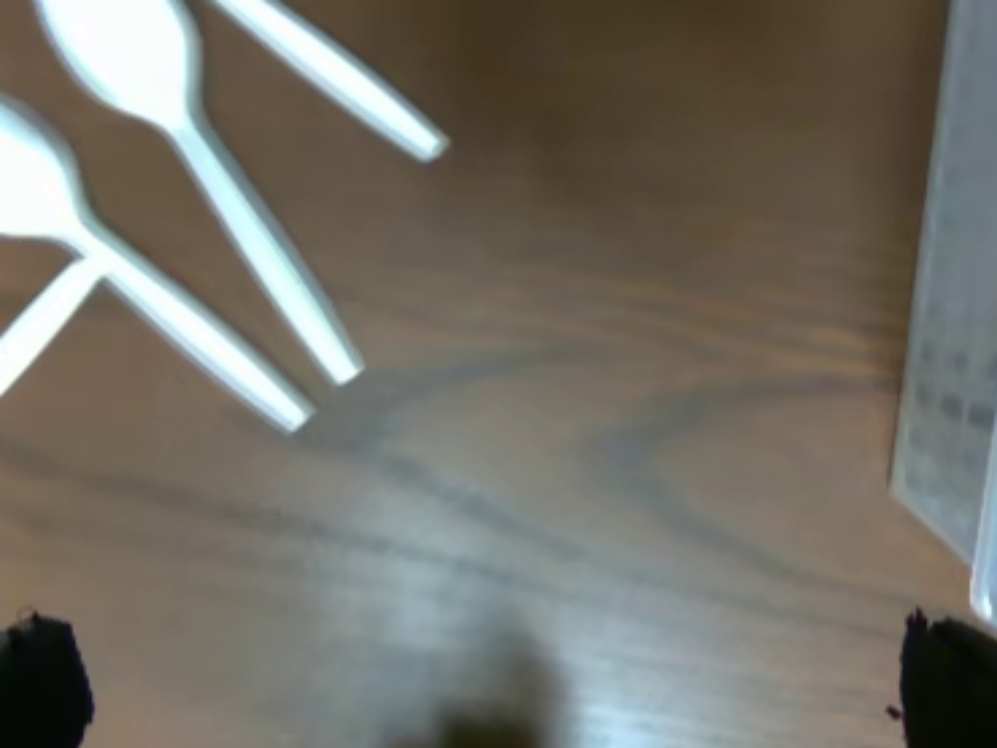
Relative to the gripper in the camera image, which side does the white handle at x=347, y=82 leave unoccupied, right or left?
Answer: Right
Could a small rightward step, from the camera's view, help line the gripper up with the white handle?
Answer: No
